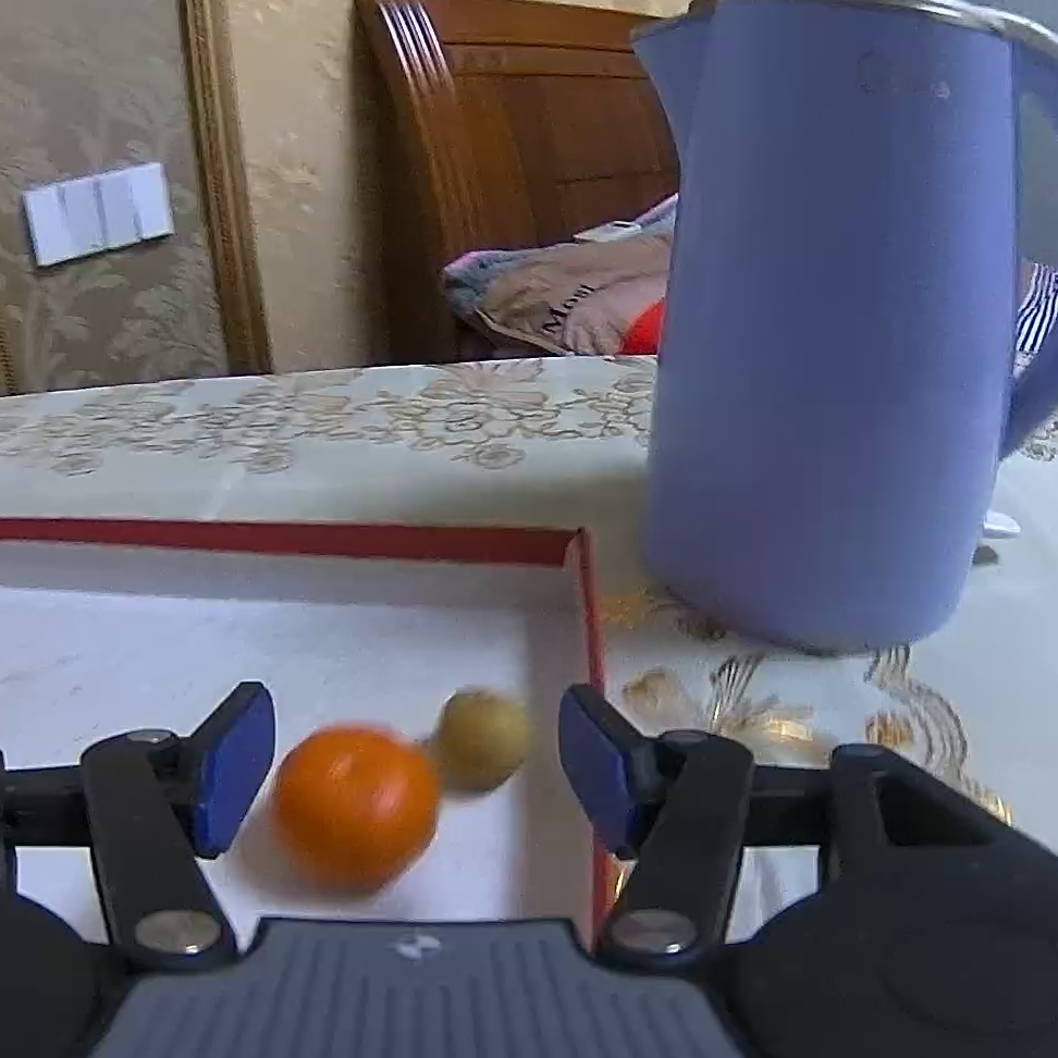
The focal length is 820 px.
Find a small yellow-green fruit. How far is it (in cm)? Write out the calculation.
Pixel: (483, 727)
Edges: (438, 724), (526, 756)
Size in pixels = √((526 - 438)² + (756 - 724)²) = 94 px
Physical size ≈ 2.8 cm
Distance = focal length · physical size / size in pixels = 820 · 2.8 / 94 = 24.4 cm
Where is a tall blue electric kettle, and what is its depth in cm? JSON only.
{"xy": [840, 403], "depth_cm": 24.2}
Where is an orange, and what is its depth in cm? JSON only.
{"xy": [357, 797], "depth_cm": 19.3}
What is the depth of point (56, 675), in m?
0.290
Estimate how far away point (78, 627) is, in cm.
31.5
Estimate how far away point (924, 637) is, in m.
0.271
